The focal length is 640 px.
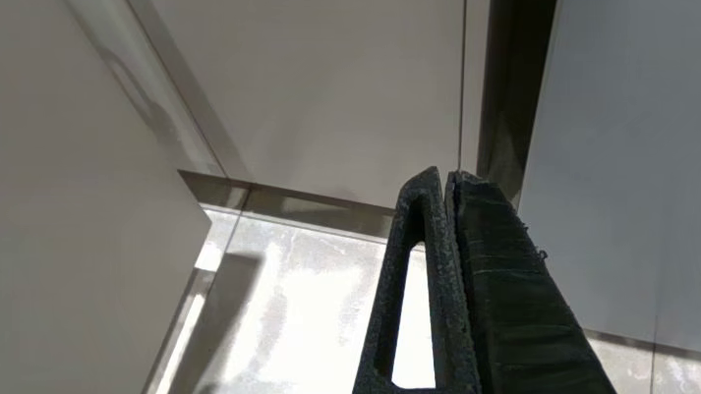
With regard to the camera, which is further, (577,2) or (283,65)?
(283,65)

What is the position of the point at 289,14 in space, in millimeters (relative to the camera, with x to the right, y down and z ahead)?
(-38, -117, 414)

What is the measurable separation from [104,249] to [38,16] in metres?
0.165

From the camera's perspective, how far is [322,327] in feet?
1.942

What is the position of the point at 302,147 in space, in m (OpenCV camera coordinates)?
(-0.039, -0.041, 0.538)

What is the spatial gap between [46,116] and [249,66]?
0.139 meters

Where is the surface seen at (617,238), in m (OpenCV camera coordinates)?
(0.198, 0.031, 0.454)

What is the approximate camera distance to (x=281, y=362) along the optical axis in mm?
585

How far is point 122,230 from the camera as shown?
19.14 inches

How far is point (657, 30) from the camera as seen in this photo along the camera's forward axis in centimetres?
30.9

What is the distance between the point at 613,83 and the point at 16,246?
364mm

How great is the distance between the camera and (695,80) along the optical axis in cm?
32.3

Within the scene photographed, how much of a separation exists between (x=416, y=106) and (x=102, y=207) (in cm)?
23.3

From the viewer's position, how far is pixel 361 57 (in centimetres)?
42.3

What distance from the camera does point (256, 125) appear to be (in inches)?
20.96

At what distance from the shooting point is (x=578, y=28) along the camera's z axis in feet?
1.071

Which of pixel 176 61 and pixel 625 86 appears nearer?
pixel 625 86

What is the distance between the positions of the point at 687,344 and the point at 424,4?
0.398m

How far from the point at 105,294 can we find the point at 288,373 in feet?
0.603

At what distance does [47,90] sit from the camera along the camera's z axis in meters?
0.405

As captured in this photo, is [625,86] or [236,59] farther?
[236,59]
